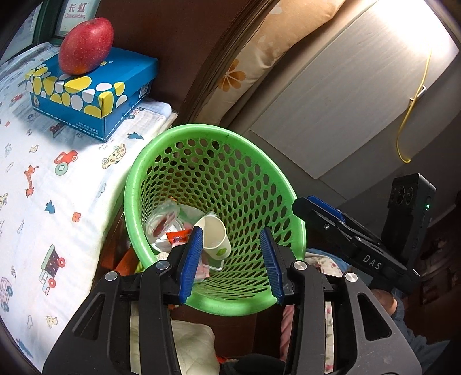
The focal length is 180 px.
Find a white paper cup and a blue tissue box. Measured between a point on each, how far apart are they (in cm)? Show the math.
White paper cup: at (216, 245), depth ≈ 31.7 cm
Blue tissue box: at (93, 102), depth ≈ 14.5 cm
Offset across the image ≈ 24.9 cm
Depth offset = 31.7 - 14.5 = 17.2 cm
Total distance = √(offset across the image² + depth offset²) = √(24.9² + 17.2²) = 30.3 cm
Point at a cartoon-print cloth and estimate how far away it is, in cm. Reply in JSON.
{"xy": [85, 172], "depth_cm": 17.3}
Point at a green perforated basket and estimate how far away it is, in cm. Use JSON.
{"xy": [210, 168], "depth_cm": 34.3}
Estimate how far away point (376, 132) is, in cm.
46.8
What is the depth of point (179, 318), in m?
0.611
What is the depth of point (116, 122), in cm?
21.7
